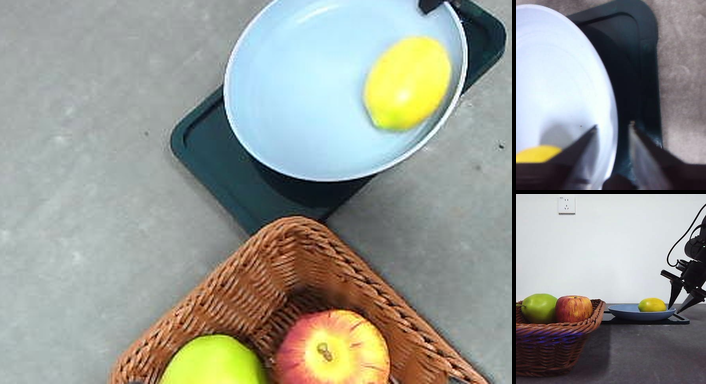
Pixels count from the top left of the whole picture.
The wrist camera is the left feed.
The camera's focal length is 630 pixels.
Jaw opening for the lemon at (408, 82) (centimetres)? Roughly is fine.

8 centimetres

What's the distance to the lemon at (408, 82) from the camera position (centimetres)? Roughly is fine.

49 centimetres

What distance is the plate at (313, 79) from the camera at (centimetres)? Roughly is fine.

56 centimetres

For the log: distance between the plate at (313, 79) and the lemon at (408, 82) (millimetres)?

102 millimetres

